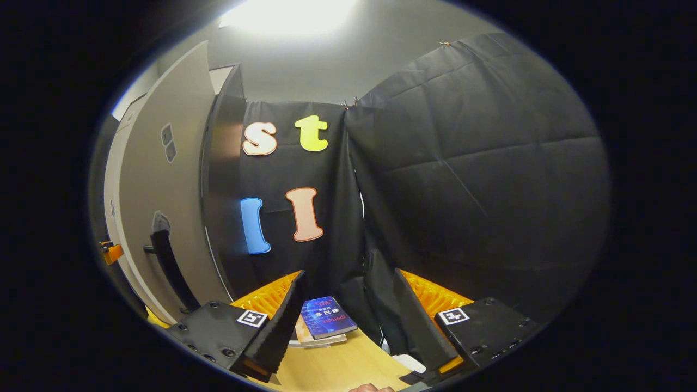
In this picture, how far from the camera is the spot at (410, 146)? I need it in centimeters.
Somewhere near 58.5 cm.
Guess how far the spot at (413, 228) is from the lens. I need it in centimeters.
62.2 cm.
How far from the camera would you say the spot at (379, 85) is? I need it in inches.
Estimated at 27.3 in.
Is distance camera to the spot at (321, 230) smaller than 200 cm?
Yep
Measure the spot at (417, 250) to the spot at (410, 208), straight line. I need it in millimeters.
It comes to 185 mm.
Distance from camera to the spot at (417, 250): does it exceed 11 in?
Yep
